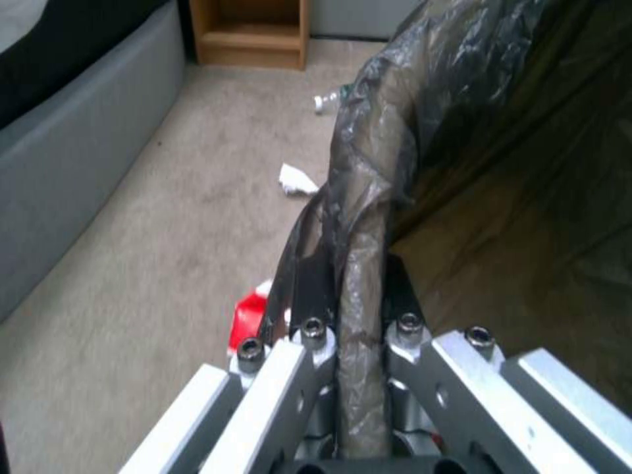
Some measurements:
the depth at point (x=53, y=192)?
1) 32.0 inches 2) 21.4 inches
2

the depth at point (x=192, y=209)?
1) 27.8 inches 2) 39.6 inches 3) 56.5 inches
1

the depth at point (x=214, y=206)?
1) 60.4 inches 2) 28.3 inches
2

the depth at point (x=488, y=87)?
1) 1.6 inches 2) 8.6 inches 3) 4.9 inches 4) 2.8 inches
3

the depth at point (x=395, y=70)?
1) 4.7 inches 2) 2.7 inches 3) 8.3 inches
1

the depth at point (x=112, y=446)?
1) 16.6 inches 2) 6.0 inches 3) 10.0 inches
1

